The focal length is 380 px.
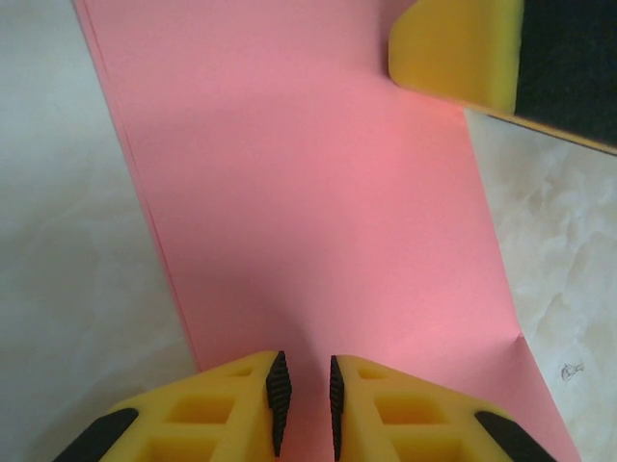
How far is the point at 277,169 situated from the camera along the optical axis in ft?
0.305

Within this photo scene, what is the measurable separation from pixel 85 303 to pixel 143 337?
0.045ft

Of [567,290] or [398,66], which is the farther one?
[567,290]

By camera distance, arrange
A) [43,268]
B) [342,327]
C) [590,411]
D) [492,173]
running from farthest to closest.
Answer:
[590,411] > [492,173] > [342,327] > [43,268]

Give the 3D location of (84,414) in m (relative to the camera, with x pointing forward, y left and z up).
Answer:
(0.077, 0.045, -0.037)

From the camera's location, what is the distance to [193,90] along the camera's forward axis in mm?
85

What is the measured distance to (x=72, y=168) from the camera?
0.247 feet

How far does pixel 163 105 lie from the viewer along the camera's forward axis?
0.082 m

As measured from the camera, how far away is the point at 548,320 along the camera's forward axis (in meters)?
0.138

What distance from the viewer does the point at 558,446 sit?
0.463 ft

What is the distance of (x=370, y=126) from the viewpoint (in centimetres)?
10.4

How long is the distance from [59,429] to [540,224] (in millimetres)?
153

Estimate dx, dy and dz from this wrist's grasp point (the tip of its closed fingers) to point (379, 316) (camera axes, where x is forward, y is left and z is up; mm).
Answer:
(12, -21, 11)

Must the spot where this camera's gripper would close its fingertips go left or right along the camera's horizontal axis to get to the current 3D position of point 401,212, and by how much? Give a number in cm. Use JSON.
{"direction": "right", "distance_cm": 2.8}

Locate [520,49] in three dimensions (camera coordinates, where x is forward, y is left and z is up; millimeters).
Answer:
(73, -42, 36)

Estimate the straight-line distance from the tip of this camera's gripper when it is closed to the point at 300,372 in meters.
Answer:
0.003

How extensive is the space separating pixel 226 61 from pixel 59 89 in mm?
35

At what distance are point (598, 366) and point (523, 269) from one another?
6.2 cm

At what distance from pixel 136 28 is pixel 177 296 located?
0.058 metres

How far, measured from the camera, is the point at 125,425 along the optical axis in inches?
2.33

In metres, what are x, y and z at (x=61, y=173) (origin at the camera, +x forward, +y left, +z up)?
(0.075, 0.048, 0.012)

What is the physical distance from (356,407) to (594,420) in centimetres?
14.4

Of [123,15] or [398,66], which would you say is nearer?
[123,15]

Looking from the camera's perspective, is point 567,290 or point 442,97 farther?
point 567,290

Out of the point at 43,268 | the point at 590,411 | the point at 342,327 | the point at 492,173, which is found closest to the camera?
the point at 43,268

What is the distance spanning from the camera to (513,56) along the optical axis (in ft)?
0.240

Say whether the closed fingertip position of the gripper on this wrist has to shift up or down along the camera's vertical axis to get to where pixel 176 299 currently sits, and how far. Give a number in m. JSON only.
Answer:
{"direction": "up", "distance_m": 0.020}
